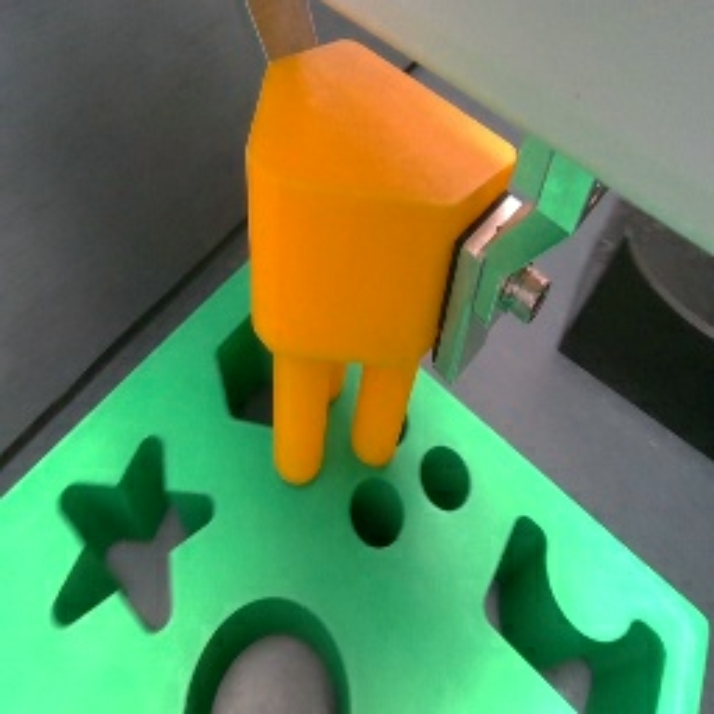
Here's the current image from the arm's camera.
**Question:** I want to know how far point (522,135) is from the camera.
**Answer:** about 15.7 in

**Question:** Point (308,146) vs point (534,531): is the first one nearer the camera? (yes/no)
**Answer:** yes

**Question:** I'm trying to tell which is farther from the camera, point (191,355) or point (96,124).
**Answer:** point (96,124)

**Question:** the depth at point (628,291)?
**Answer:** about 9.4 in

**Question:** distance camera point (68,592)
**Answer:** about 6.0 in

